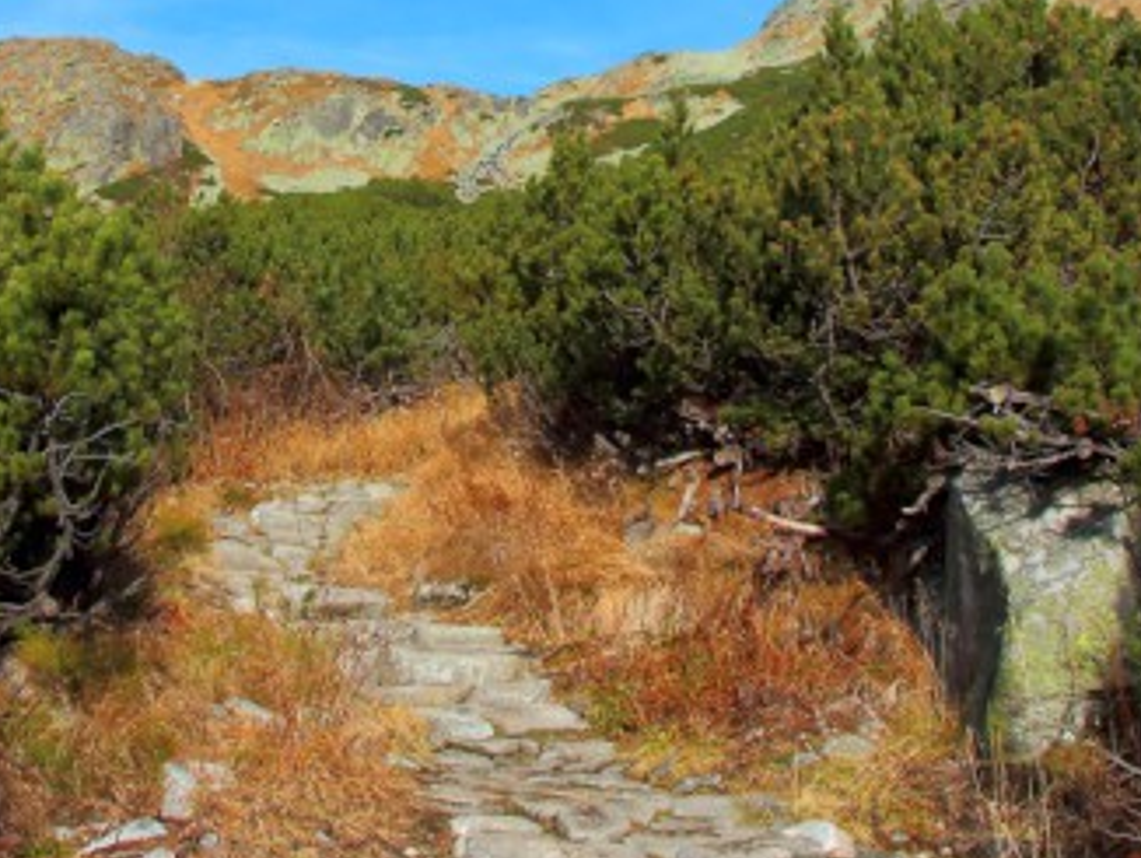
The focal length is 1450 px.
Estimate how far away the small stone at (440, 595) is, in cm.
720.5
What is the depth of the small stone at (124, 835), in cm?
391.8
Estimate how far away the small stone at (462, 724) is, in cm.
539.6
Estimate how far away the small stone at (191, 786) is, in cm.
423.2
